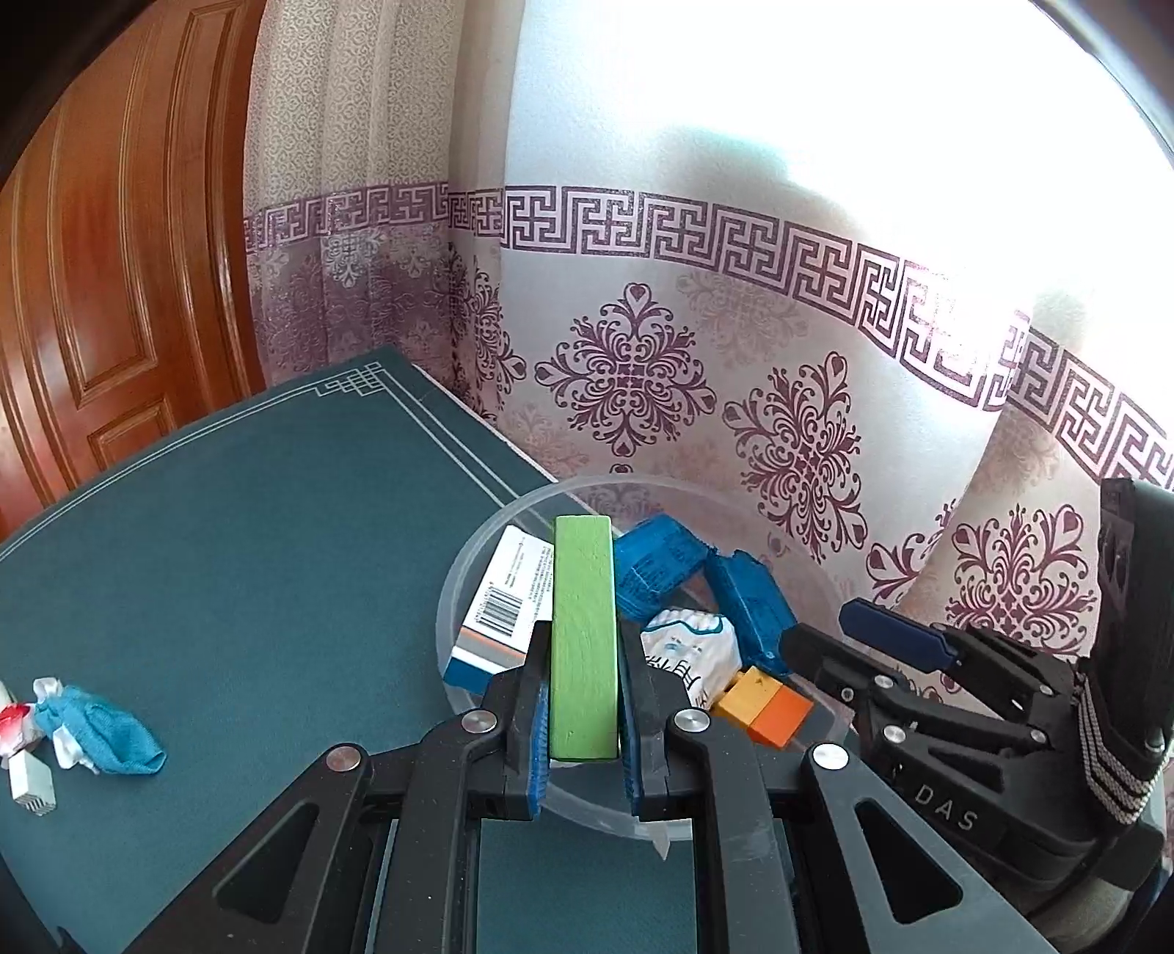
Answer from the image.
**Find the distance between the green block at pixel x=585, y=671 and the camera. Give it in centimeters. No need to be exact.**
9

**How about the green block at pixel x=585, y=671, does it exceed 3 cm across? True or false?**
false

